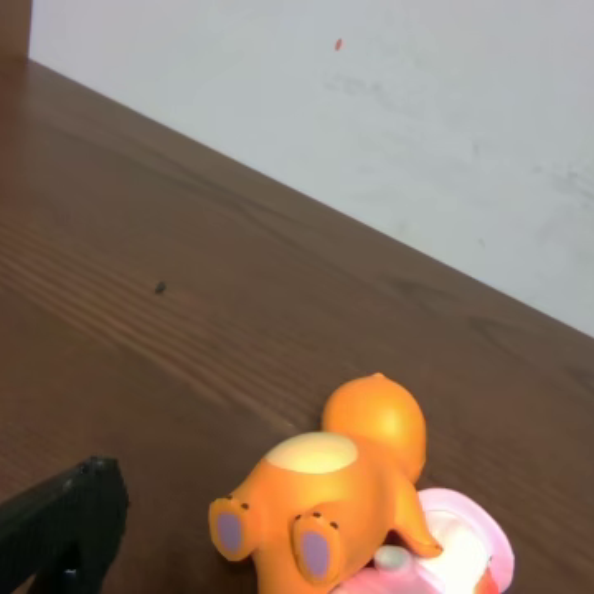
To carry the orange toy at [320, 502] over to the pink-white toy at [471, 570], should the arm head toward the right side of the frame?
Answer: Yes
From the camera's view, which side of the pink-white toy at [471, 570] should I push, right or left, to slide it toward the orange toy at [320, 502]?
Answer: Right
